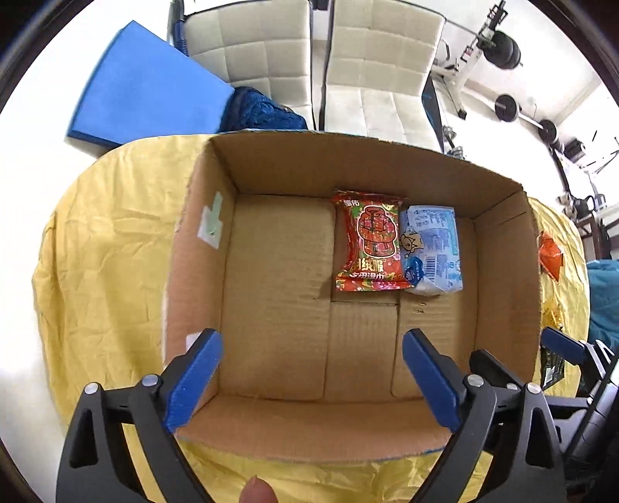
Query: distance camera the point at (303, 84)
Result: Approx. 593 millimeters
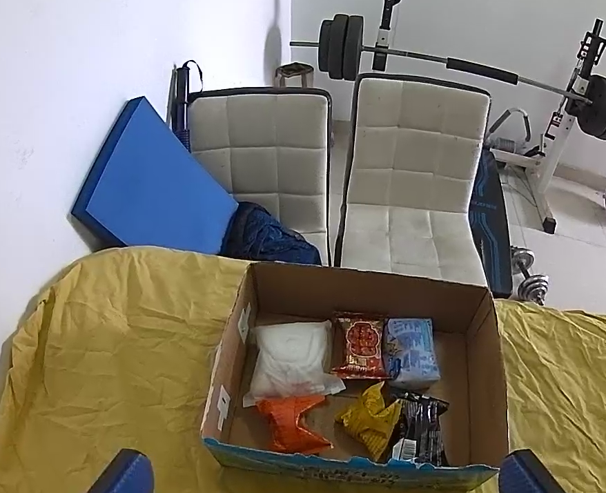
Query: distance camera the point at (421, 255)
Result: Approx. 1154 millimeters
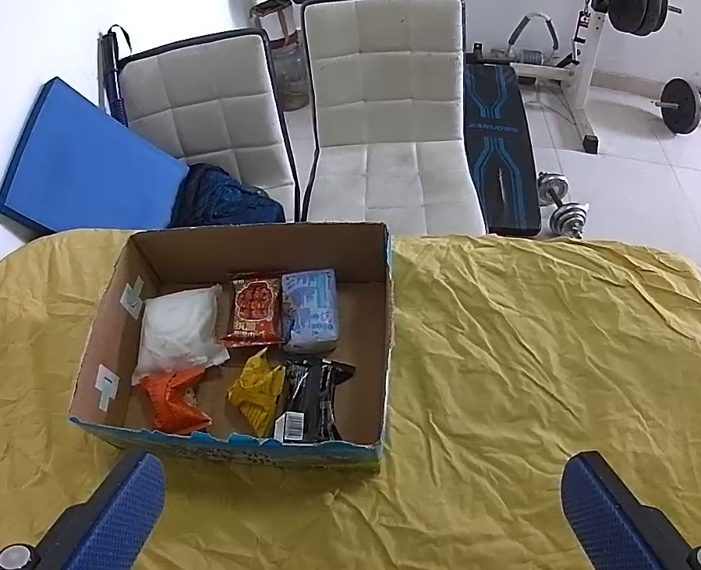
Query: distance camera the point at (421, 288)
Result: Approx. 596 millimeters
